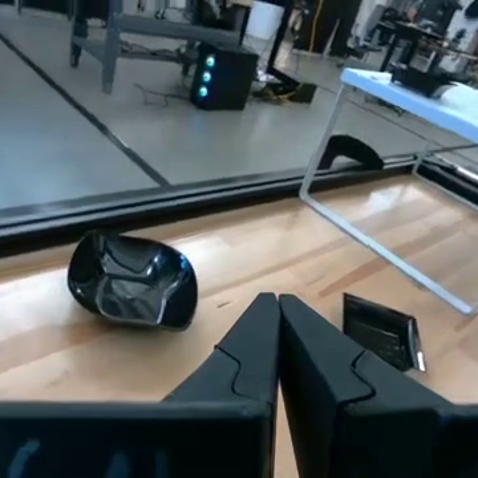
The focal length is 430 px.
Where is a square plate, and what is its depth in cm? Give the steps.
Pixel: (384, 329)
Edge pixels: (343, 319), (420, 348)
Size in the image = sqrt((420 - 343)**2 + (348 - 319)**2) = 82 px
True size ~ 6.1 cm
Depth = focal length * true size / size in the image = 430 * 6.1 / 82 = 32.0 cm
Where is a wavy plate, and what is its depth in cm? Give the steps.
Pixel: (132, 276)
Edge pixels: (68, 268), (197, 292)
Size in the image = sqrt((197 - 68)**2 + (292 - 268)**2) = 131 px
True size ~ 8.5 cm
Depth = focal length * true size / size in the image = 430 * 8.5 / 131 = 27.9 cm
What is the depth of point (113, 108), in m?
3.058
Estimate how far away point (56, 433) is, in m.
0.035
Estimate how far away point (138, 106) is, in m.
3.226
